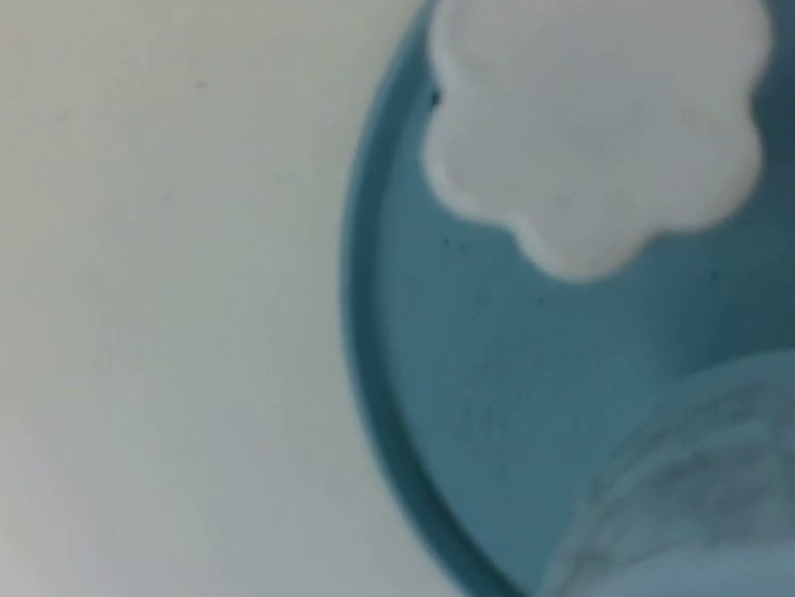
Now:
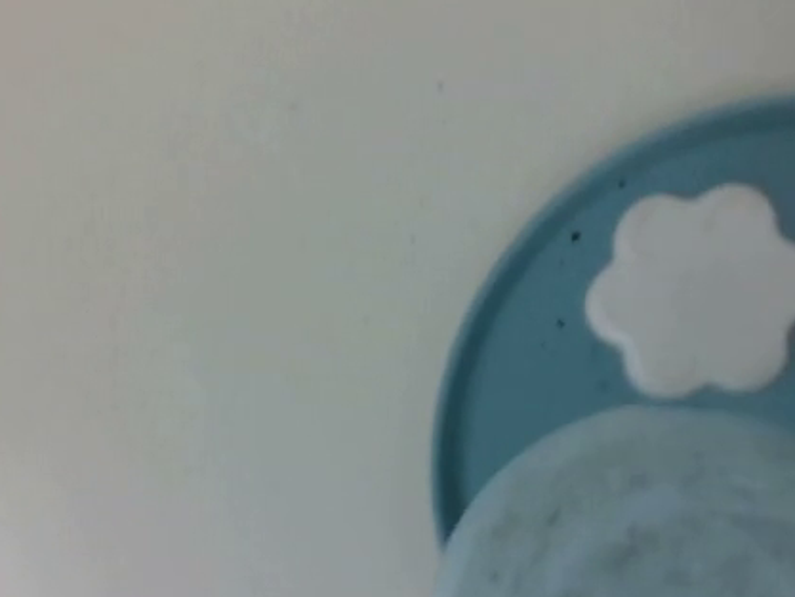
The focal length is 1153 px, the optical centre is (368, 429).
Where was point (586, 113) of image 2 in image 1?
out of view
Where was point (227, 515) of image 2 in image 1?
[49, 475]
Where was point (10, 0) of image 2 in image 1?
out of view
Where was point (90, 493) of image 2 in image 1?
out of view
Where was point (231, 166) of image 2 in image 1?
out of view
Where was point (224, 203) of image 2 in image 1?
out of view
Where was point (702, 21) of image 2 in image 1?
out of view
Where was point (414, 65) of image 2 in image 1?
out of view
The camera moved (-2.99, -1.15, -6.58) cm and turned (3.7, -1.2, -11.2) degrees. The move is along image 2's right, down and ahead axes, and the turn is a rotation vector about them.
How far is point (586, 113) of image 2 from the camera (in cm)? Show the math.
Match in image 1: out of view, so can't triangulate
Estimated depth: about 31.5 cm
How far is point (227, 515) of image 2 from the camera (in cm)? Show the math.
Match in image 1: (49, 475)
Lens distortion: small
With the camera's turn undone = (49, 475) rotated by (-3.7, 1.2, 11.2) degrees = (64, 488)
Parallax in x = 64 - 227 = -163 px
Pixels from centre = 64 - 368 = -304 px
Depth = (focal length * move right - pixels from centre * move ahead) / parallax = (1153 * (-2.99) - (-304) * (-6.58)) / (-163) = (-3447.47 - 2000.32) / (-163) = -5447.79 / (-163) = 33.4 cm
